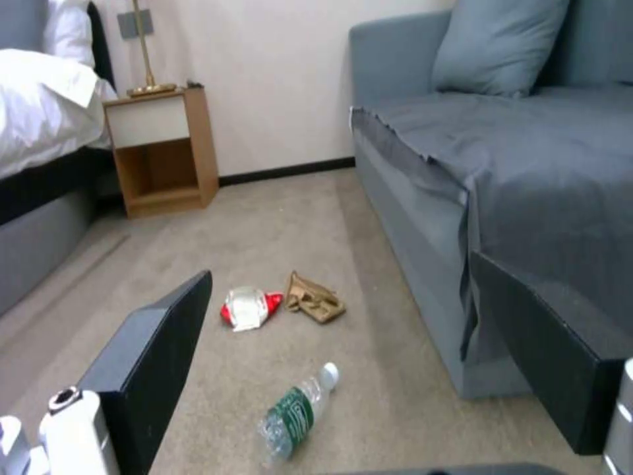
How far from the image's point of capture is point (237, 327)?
79.3cm

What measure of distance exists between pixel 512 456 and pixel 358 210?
0.951 meters

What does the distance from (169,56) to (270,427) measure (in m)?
1.740

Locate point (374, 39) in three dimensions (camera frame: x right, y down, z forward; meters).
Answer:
(0.293, -0.728, 1.620)

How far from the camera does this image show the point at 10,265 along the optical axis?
103.2 cm

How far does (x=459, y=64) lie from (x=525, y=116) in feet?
2.206

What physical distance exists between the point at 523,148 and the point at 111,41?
6.501 feet

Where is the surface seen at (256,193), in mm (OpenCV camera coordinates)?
(-317, -159, 1748)

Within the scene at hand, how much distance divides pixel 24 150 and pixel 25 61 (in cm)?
34.3

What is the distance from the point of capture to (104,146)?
1.521m

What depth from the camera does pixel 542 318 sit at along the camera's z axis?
9.2 cm

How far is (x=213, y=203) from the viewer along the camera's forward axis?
5.555ft

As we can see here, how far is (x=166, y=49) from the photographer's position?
1745mm

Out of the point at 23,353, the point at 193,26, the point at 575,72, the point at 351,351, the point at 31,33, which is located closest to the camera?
the point at 351,351

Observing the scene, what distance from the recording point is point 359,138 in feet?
4.223

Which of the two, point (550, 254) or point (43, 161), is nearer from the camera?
point (550, 254)

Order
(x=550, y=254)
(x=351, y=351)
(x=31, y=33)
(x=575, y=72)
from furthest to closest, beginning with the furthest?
(x=31, y=33)
(x=575, y=72)
(x=351, y=351)
(x=550, y=254)

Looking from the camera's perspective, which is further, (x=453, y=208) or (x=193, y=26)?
(x=193, y=26)

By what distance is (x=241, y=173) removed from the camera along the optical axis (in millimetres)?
1928

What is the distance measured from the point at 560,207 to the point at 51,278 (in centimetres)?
148.9

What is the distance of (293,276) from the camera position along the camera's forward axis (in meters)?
0.840

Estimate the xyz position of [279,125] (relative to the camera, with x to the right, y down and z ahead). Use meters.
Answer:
(-0.210, -0.463, 1.867)

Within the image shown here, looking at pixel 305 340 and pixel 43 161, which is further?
pixel 43 161
